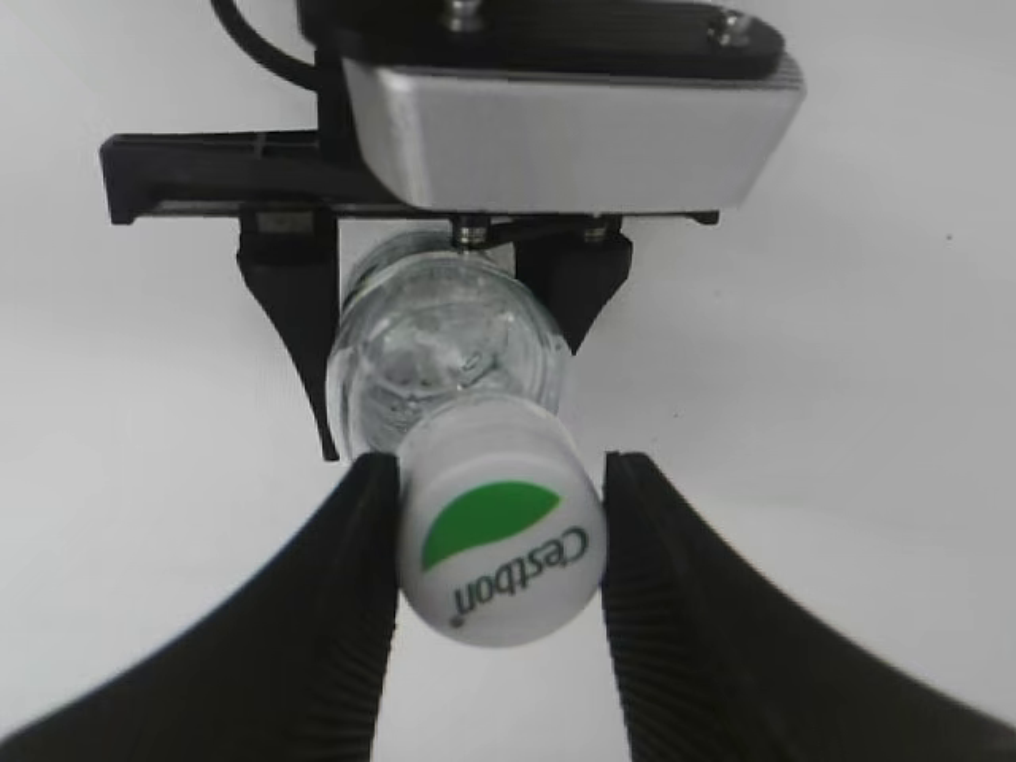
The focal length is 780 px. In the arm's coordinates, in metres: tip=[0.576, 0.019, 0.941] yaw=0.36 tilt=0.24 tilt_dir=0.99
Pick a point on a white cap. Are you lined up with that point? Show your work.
White cap: at (502, 532)
Where the gripper would land: (504, 515)
Offset right in the picture ≈ -0.002 m
Offset up in the picture ≈ 0.003 m
Picture right, in the arm's axes = (cos(yaw), sin(yaw)) = (cos(0.36), sin(0.36)) = (0.936, 0.352)
Picture up, in the arm's axes = (-sin(yaw), cos(yaw)) = (-0.352, 0.936)
Move = offset right × picture right + offset up × picture up = -0.002 × (0.936, 0.352) + 0.003 × (-0.352, 0.936) = (-0.003, 0.002) m
Goal = tip + move = (0.576, 0.019) + (-0.003, 0.002) = (0.573, 0.021) m
Length of the move = √((-0.003)² + 0.002²) = 0.004 m
Lined up (within 0.02 m)? 0.004 < 0.02, so yes
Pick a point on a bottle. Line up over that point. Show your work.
Bottle: at (446, 365)
Where the gripper would land: (504, 515)
Offset right in the picture ≈ -0.001 m
Offset up in the picture ≈ 0.008 m
Picture right, in the arm's axes = (cos(yaw), sin(yaw)) = (cos(0.36), sin(0.36)) = (0.936, 0.352)
Picture up, in the arm's axes = (-sin(yaw), cos(yaw)) = (-0.352, 0.936)
Move = offset right × picture right + offset up × picture up = -0.001 × (0.936, 0.352) + 0.008 × (-0.352, 0.936) = (-0.004, 0.007) m
Goal = tip + move = (0.576, 0.019) + (-0.004, 0.007) = (0.572, 0.026) m
Length of the move = √((-0.004)² + 0.007²) = 0.008 m
Lined up before the move (within 0.02 m)? 0.008 < 0.02, so yes
